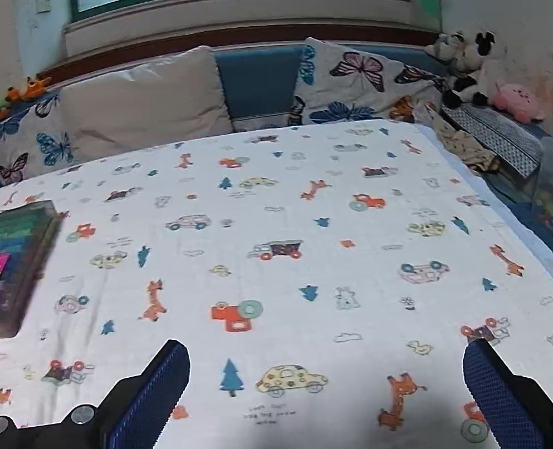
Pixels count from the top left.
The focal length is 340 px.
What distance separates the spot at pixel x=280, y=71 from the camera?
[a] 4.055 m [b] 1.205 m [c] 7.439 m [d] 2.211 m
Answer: [b] 1.205 m
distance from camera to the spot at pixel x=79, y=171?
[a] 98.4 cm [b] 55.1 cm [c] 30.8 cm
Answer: [b] 55.1 cm
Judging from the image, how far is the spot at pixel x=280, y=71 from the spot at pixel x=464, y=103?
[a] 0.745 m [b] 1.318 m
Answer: [a] 0.745 m
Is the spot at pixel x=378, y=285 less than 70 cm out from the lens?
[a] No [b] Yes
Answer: [b] Yes
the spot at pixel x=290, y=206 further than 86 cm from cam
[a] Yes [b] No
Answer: [b] No
